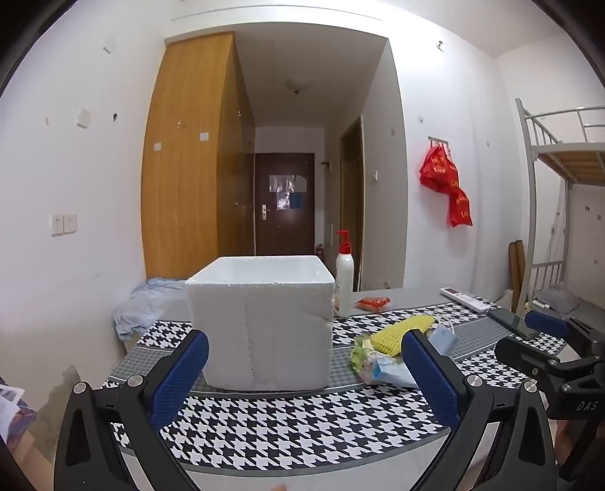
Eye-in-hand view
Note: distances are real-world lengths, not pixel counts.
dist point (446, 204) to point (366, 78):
1.516 metres
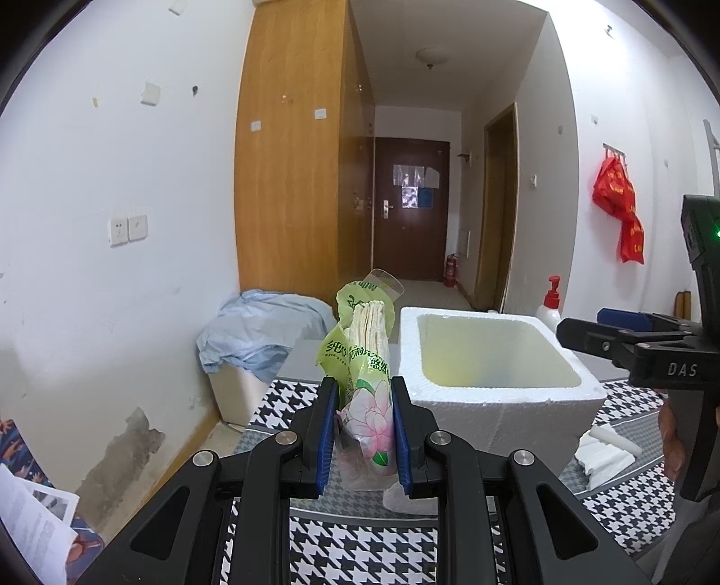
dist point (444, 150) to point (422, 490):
4.072 metres
